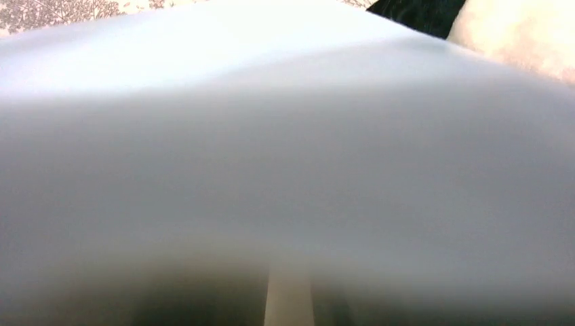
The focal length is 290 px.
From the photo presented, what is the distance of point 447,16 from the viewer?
0.20m

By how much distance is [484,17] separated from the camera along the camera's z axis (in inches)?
7.43

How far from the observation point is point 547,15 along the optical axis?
176 millimetres

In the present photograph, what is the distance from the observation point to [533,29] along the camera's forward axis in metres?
0.18

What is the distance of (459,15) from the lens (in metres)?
0.20
